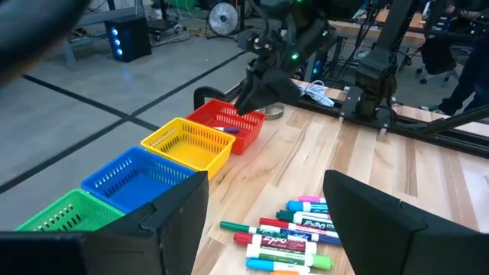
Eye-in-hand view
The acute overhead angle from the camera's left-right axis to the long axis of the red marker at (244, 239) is 8°.
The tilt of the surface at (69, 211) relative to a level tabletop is 79°.
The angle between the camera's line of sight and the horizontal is 37°.
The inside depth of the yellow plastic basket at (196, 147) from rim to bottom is 2.1 inches.
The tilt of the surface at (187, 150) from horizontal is 1°.
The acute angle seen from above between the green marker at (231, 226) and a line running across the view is 13°.
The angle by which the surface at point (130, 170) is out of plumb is 9°.
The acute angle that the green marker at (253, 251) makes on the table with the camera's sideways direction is 8°.
